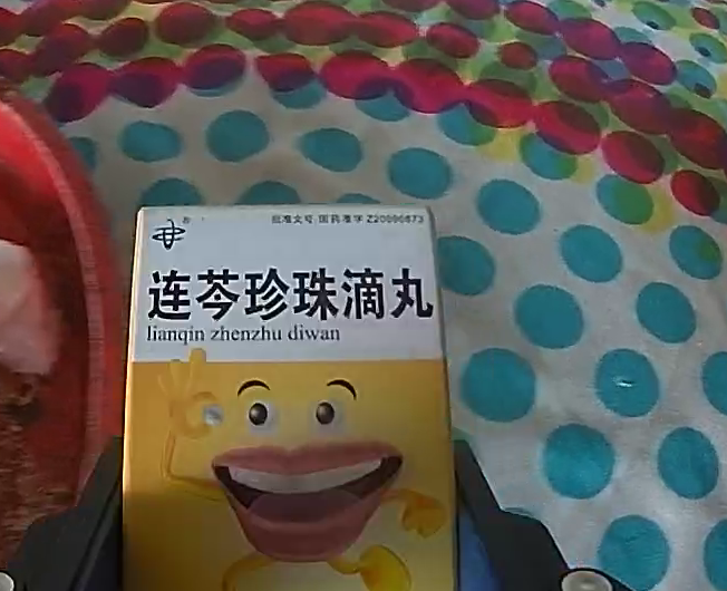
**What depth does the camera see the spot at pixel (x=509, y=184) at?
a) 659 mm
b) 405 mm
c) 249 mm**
c

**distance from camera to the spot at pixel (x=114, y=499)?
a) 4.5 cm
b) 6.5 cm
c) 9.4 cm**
c

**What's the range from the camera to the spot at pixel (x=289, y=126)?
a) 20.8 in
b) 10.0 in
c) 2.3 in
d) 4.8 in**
b

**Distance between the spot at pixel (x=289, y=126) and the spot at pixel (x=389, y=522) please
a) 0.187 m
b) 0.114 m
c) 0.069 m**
a

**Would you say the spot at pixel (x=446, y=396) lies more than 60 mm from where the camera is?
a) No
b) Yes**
b

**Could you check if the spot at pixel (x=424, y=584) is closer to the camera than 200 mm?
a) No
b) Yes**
b

